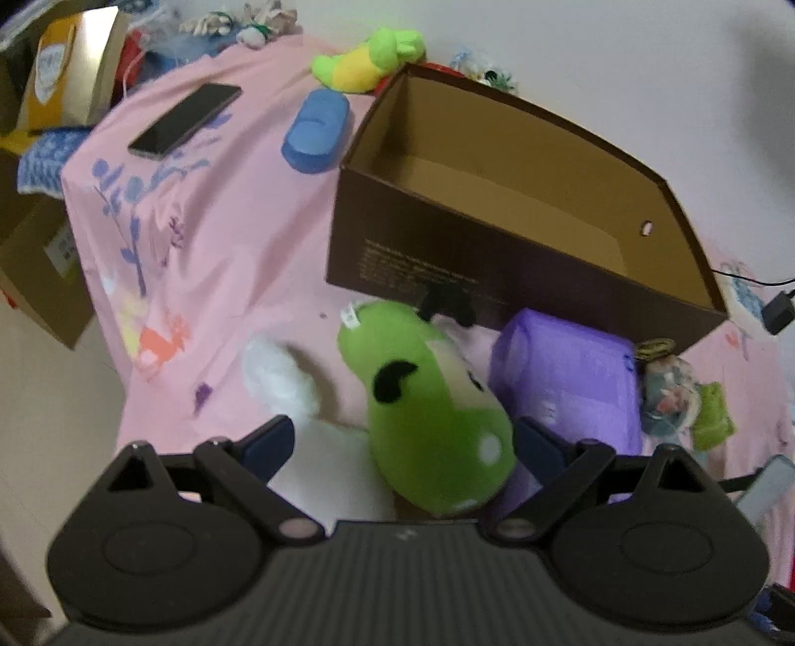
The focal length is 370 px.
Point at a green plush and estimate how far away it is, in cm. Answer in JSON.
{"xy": [440, 431], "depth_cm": 15.6}
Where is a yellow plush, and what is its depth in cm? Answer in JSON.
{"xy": [354, 72], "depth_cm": 40.8}
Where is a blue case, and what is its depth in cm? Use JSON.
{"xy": [313, 140], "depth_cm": 32.6}
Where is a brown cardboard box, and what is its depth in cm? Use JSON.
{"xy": [465, 185], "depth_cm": 36.9}
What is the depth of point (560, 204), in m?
0.390
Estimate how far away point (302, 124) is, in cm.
33.1
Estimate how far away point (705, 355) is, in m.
0.351
